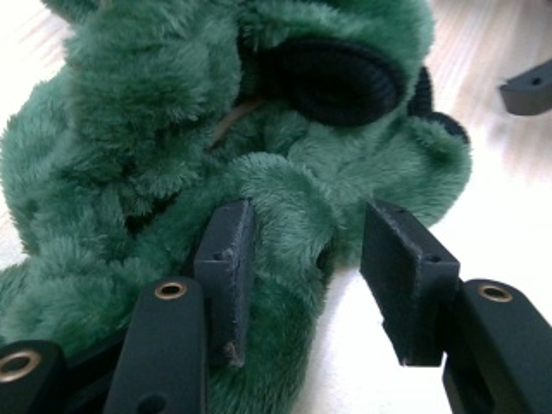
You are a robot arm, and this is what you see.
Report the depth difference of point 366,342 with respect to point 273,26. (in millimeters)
24

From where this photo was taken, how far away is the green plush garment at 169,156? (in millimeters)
85

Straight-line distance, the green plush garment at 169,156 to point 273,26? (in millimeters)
48

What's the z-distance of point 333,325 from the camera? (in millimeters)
127

